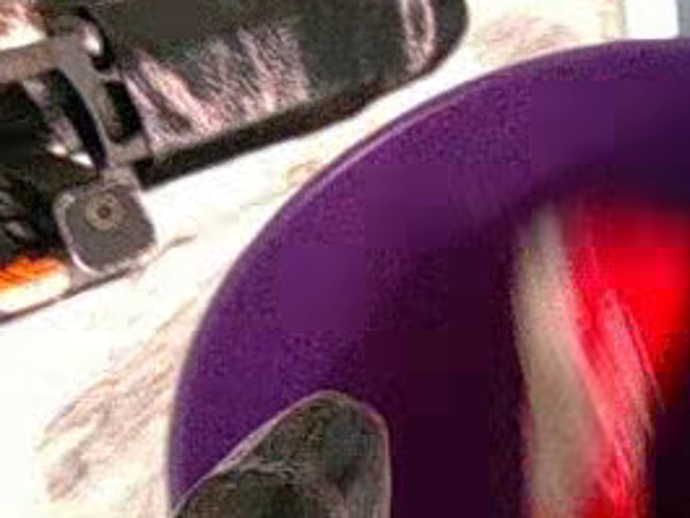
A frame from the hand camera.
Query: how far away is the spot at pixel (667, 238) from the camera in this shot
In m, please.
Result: 0.450
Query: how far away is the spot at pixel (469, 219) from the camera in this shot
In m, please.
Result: 0.442
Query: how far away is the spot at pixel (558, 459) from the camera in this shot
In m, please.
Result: 0.499
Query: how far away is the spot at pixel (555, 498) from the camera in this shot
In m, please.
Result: 0.511
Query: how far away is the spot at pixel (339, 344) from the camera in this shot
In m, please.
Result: 0.428
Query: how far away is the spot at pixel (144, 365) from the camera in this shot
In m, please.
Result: 1.338
